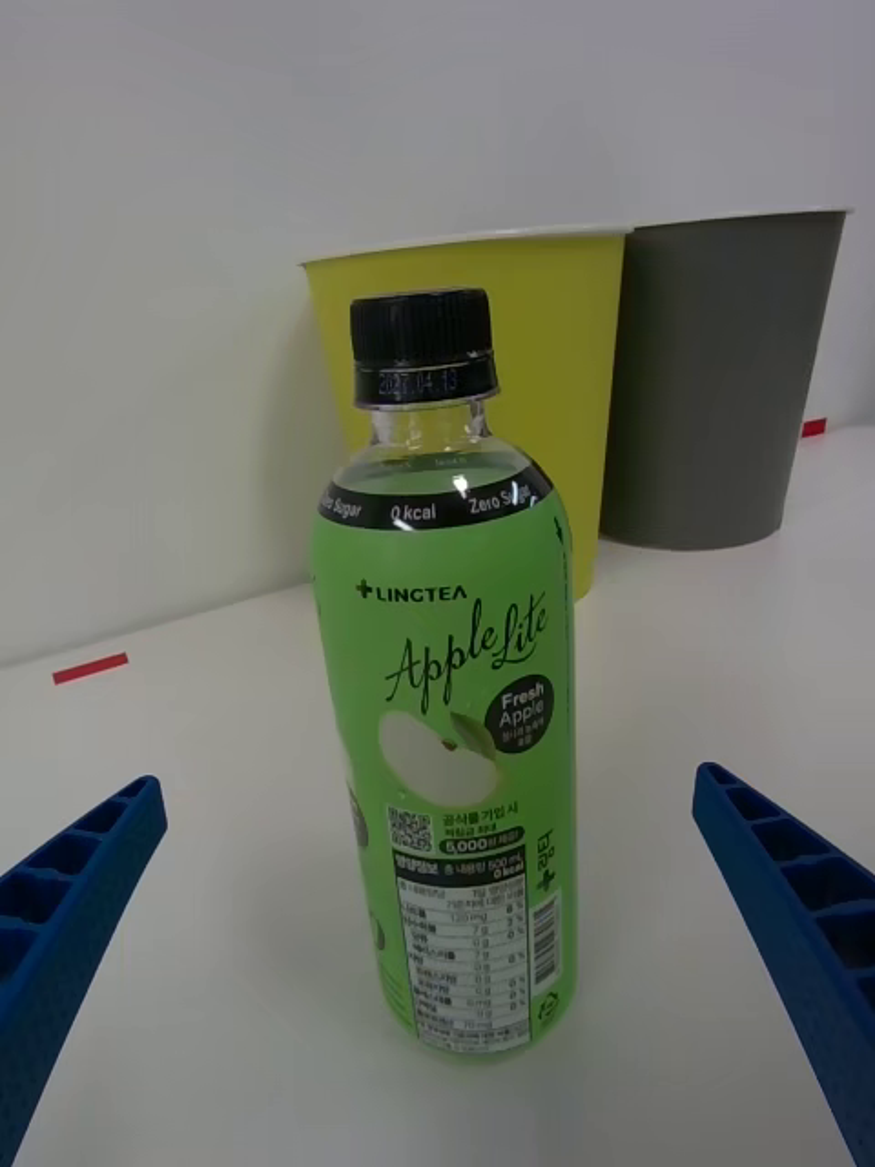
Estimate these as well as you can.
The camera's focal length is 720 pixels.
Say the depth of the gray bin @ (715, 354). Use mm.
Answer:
482 millimetres.
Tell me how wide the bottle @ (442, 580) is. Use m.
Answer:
0.057 metres.
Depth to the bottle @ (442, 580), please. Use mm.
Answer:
145 millimetres.
